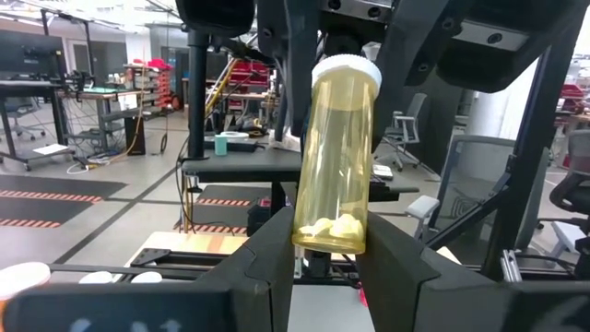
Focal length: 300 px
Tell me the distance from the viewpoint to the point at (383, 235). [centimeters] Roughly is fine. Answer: 8 cm.
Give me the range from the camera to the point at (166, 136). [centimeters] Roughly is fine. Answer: 456 cm.
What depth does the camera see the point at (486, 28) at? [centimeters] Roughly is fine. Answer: 14 cm.
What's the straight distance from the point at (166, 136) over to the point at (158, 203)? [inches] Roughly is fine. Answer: 82 in.
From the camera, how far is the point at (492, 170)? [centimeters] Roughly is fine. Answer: 152 cm.
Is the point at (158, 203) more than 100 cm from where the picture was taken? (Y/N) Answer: Y.
